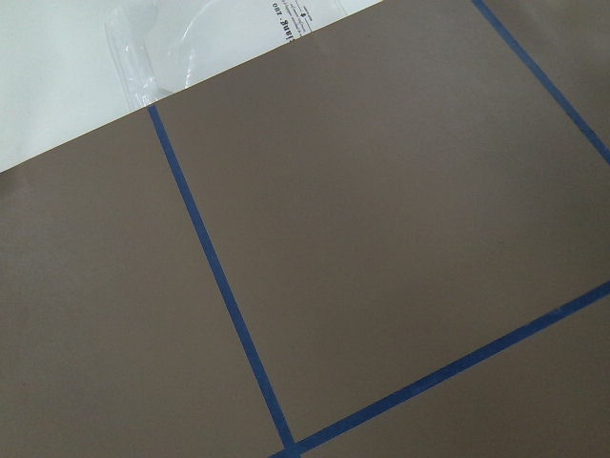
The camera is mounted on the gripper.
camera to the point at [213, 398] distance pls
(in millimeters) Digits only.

400

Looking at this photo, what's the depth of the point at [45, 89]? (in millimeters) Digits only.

666

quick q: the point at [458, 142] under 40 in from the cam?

yes

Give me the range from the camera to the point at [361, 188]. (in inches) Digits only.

18.0

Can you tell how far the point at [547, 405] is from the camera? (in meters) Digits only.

0.373

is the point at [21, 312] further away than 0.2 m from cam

yes

